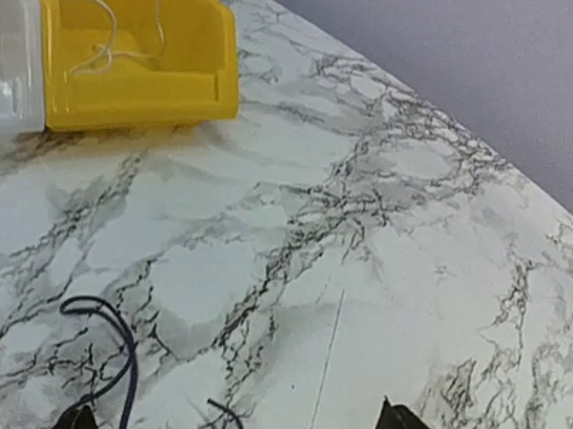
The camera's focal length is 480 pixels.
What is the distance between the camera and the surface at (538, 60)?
The surface at (538, 60) is at a depth of 18.6 inches.

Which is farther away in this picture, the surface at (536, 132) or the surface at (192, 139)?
Between the surface at (536, 132) and the surface at (192, 139), the object deeper in the scene is the surface at (536, 132).

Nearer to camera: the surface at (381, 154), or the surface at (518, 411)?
Between the surface at (381, 154) and the surface at (518, 411), the one closer to the camera is the surface at (518, 411).

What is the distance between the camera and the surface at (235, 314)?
From the viewpoint of this photo, the surface at (235, 314) is 8.5 inches away.

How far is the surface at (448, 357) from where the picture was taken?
The z-distance from the camera to the surface at (448, 357) is 9.7 inches.

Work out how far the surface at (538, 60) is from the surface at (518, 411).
Between the surface at (538, 60) and the surface at (518, 411), the distance is 15.7 inches.

